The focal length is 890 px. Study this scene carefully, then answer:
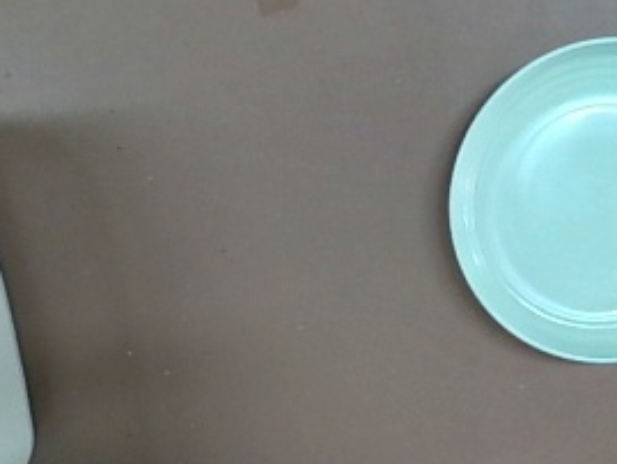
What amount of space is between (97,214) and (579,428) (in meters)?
0.35

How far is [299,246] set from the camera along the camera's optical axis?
585 mm

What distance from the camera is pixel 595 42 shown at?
534 mm

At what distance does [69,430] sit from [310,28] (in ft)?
1.03

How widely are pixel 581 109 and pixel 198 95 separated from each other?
0.24m

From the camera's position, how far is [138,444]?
608 mm

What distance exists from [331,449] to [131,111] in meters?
0.26

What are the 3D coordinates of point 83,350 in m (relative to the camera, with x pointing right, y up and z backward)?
(-0.151, -0.080, -0.604)

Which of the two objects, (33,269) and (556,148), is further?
(33,269)

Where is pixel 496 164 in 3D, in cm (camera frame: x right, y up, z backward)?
(11.9, 4.2, -55.9)

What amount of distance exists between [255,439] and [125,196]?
0.18 metres

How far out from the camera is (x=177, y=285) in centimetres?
59.4

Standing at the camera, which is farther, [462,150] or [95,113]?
[95,113]

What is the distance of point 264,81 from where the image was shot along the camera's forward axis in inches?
22.69

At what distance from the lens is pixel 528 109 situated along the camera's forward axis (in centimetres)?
55.3

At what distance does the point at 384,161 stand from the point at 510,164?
0.08 meters

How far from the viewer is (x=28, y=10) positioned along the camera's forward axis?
584 mm

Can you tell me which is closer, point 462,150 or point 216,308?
point 462,150

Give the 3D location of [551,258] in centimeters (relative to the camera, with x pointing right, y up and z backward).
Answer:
(15.7, -1.7, -56.6)

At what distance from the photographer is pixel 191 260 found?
1.942 feet

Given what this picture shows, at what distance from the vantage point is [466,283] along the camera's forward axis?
0.58 meters
